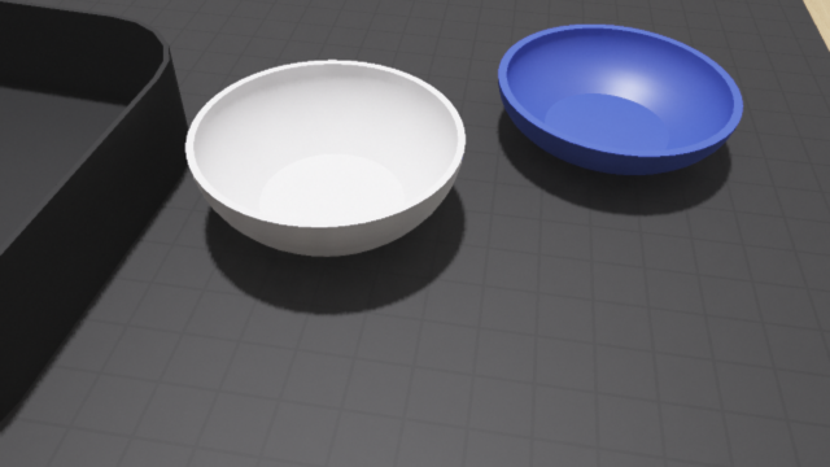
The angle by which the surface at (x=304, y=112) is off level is 56 deg.
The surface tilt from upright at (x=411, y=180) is 49 deg.
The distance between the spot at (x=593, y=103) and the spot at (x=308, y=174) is 149 mm.
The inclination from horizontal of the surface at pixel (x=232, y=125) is 67 deg.
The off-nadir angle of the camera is 46 deg.
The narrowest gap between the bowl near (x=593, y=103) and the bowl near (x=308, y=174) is 32 mm.
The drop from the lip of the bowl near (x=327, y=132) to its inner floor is 34 mm.
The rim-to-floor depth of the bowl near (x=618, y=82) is 25 mm.
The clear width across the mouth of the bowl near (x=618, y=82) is 102 mm.
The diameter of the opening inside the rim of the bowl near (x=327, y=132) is 101 mm.
